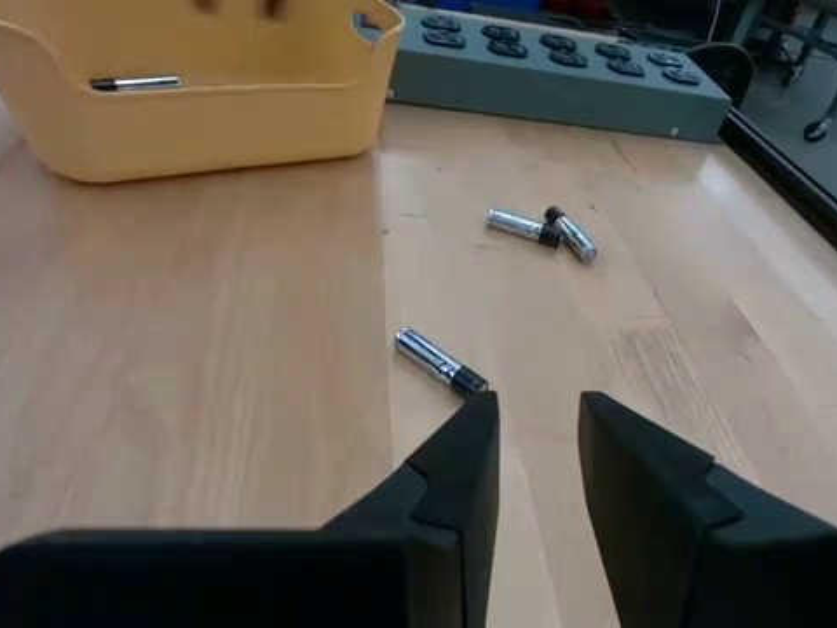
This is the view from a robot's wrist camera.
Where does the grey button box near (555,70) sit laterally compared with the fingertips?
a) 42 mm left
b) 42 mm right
b
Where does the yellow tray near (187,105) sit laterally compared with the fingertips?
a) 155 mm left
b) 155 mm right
a
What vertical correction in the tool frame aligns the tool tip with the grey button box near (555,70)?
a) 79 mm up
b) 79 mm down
a
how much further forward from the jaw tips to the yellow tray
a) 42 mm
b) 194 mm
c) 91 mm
b
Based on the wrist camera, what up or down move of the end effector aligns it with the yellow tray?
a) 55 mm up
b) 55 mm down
a
